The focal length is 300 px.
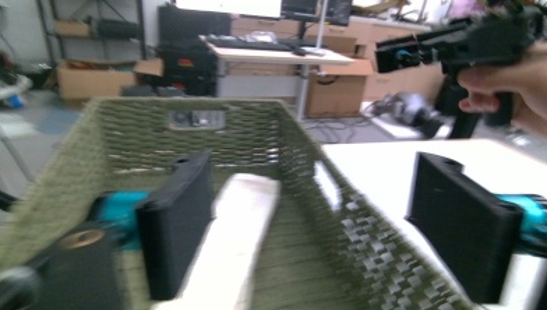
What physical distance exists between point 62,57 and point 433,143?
329.5cm

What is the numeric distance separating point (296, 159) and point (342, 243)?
144mm

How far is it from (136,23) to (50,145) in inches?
55.35

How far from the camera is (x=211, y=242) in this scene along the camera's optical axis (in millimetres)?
332

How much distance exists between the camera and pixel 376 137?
2467mm

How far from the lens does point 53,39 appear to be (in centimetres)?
278.6

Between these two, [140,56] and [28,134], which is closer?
[28,134]

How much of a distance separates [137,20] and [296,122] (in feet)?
9.883

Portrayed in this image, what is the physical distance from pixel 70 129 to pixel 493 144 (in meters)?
2.377

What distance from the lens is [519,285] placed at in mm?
341

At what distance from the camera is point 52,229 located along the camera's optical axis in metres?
0.243

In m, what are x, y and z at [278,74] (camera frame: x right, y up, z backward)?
(0.043, 0.676, -2.557)

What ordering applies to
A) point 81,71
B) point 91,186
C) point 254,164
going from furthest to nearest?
point 81,71
point 254,164
point 91,186

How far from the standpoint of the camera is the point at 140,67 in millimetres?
2494

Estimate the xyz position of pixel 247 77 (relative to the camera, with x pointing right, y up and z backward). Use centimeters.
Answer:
(-17.0, 51.4, -201.9)

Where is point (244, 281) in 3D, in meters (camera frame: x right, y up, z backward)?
(-0.027, -0.122, -0.292)

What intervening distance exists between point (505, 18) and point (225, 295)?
1.111ft

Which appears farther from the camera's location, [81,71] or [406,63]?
[81,71]

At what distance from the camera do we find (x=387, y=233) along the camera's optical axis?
228mm

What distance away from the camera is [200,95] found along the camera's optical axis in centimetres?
289.6

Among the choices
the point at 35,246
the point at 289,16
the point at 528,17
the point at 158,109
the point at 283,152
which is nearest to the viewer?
the point at 35,246

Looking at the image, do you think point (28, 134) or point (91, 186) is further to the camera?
point (28, 134)

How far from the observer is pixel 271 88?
211.6 cm
